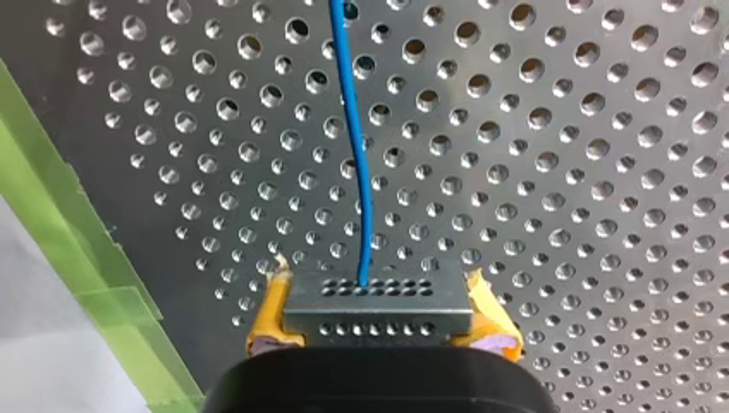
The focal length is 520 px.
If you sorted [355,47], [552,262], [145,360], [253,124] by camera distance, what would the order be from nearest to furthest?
[355,47]
[253,124]
[552,262]
[145,360]

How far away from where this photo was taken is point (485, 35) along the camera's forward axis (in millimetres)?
191

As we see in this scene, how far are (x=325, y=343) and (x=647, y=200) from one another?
0.173m

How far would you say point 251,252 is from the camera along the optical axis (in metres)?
0.255

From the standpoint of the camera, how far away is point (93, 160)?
0.233 metres

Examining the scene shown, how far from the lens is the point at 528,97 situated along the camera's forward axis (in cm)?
20.3

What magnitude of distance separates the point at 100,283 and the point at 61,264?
2.1 cm

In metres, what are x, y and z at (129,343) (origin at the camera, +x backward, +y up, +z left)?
(-0.299, -0.070, 0.136)

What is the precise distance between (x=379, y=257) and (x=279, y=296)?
0.129 m

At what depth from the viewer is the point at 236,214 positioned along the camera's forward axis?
0.798 feet

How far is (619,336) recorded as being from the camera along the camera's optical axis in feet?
0.876

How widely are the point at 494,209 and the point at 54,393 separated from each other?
1.002 feet

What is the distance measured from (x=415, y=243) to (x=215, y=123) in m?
0.104

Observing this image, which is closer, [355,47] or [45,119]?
[355,47]

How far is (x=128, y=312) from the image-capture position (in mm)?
285

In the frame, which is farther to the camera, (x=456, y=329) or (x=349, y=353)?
(x=456, y=329)

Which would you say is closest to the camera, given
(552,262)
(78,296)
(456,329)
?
(456,329)

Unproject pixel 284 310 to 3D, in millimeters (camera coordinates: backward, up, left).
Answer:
(-113, -20, 18)

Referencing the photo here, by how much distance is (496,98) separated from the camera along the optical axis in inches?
8.03

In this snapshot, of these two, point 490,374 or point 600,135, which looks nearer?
point 490,374

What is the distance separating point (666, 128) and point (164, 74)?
201mm

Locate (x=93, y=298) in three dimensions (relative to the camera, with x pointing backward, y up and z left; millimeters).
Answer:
(-281, -42, 148)

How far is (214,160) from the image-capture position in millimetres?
231
